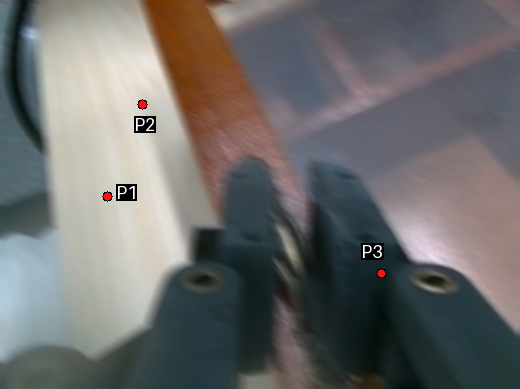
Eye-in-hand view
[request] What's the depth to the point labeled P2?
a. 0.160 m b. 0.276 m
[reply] b. 0.276 m
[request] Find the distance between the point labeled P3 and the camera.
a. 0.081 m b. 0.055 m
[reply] a. 0.081 m
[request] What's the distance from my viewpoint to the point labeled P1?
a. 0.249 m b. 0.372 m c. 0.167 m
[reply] a. 0.249 m
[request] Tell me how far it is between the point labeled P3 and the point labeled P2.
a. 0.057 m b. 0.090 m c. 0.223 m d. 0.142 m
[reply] c. 0.223 m
